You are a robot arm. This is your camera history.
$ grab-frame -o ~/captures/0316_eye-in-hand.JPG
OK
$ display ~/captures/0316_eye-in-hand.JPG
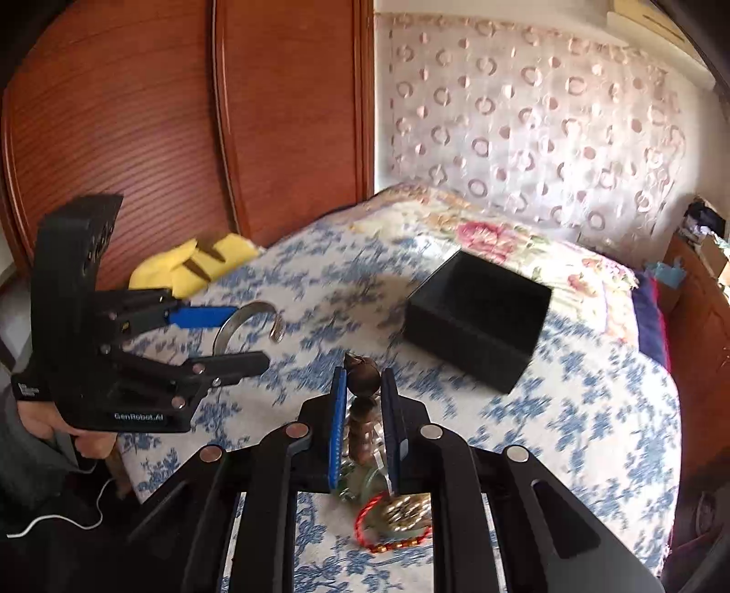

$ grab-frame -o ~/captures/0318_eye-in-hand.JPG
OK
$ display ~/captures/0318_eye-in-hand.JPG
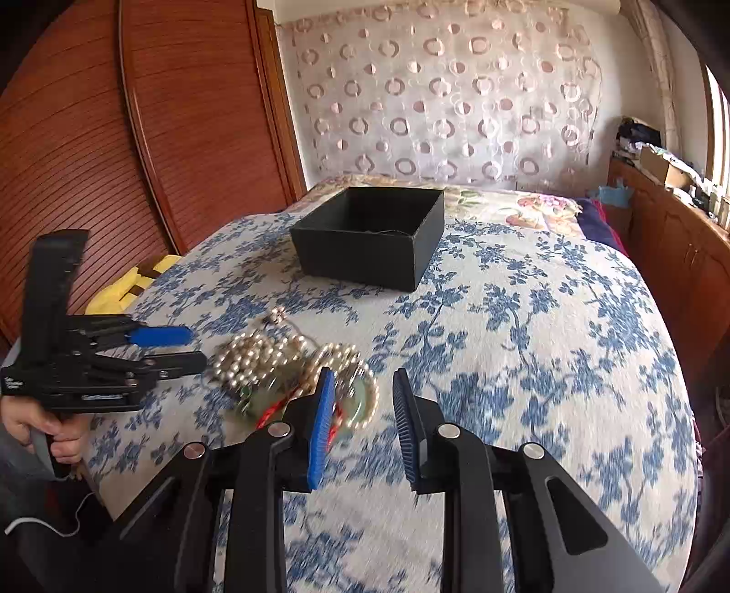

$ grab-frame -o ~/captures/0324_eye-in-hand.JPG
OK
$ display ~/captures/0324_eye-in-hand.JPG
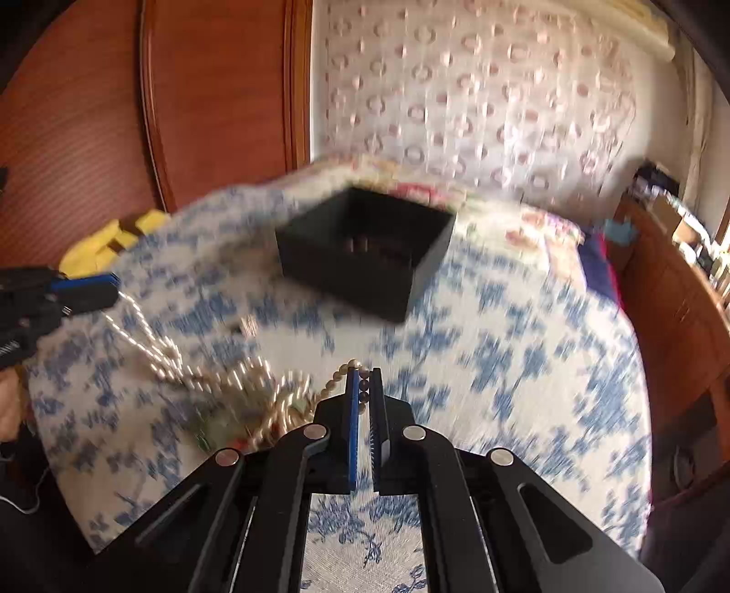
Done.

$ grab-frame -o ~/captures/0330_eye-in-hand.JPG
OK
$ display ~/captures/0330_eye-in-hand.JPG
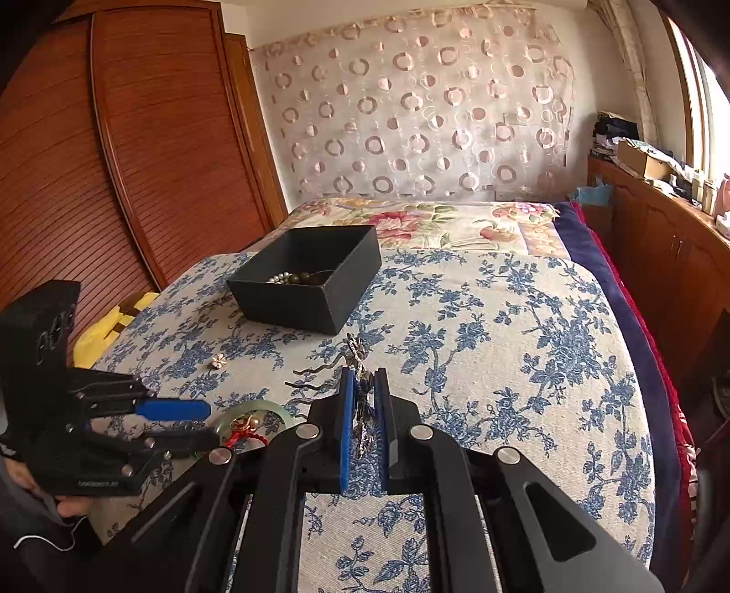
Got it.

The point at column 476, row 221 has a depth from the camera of 107.2 cm.
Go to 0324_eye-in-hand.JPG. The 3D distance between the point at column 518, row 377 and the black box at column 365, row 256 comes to 15.4 cm.
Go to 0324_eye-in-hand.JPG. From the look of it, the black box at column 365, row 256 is 19.8 cm from the camera.
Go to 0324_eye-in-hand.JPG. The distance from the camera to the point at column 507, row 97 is 127.2 cm.
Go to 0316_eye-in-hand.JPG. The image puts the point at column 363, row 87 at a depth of 103.1 cm.
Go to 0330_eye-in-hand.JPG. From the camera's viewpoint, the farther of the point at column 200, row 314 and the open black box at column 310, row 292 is the point at column 200, row 314.
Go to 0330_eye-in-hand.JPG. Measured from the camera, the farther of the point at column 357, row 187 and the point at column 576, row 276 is the point at column 357, row 187.
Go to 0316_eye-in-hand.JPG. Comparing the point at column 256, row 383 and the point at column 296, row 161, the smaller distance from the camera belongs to the point at column 256, row 383.
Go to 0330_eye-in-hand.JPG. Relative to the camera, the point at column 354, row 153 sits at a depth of 192.3 cm.
